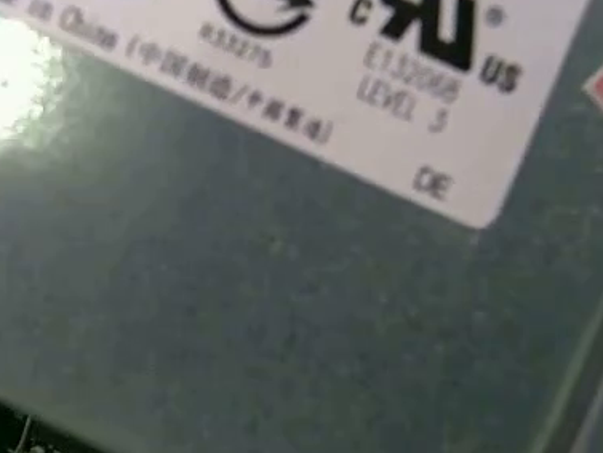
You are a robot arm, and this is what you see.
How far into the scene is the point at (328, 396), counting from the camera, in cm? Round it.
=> 4 cm
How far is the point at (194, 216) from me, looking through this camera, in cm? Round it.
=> 3 cm
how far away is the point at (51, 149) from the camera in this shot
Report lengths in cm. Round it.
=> 3 cm
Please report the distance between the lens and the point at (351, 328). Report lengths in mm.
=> 35 mm
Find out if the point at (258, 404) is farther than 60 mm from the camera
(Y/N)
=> N
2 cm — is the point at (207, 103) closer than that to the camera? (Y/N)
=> N
